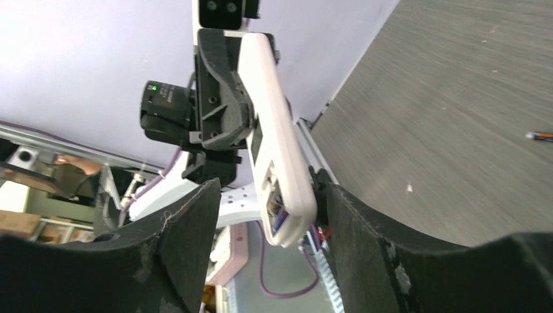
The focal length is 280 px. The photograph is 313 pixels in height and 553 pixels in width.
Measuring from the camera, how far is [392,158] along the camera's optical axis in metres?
0.464

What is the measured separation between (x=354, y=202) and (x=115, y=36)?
2.108 feet

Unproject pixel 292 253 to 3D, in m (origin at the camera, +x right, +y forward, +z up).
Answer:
(0.031, 0.614, -0.210)

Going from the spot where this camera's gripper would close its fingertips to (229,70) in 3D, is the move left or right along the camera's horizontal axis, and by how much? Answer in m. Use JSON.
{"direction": "left", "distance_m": 0.033}

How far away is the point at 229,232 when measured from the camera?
828 mm

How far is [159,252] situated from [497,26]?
0.494 m

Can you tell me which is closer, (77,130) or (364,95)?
(364,95)

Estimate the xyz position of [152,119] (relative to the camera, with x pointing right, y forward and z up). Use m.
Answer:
(-0.140, 0.312, 0.042)

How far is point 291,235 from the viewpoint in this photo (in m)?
0.141

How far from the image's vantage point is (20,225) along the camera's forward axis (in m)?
3.425

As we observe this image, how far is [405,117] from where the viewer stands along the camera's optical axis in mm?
465

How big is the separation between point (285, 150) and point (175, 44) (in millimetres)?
567

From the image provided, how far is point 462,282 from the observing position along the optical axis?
4.0 centimetres

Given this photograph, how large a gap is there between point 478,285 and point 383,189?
0.449 meters

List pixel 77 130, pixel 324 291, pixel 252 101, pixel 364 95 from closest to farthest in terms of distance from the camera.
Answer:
pixel 252 101 < pixel 324 291 < pixel 364 95 < pixel 77 130

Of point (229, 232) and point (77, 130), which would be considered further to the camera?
point (229, 232)

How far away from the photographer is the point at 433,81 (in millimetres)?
440

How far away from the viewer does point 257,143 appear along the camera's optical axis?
164mm

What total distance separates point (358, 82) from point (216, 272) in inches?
25.18

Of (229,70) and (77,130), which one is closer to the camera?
(229,70)

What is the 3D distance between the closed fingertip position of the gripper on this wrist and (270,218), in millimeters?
16

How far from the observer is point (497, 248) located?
0.034m

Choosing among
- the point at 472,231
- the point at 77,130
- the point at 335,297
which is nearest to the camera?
the point at 335,297

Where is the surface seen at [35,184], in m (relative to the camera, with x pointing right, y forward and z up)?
(-0.530, 0.610, -0.060)

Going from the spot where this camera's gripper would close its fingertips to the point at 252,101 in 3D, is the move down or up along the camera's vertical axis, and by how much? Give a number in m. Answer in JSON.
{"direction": "up", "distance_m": 0.050}

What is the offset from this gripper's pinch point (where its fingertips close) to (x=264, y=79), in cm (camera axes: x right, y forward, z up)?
(-0.5, 1.1, 6.1)

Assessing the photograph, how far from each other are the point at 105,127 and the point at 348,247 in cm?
74.9
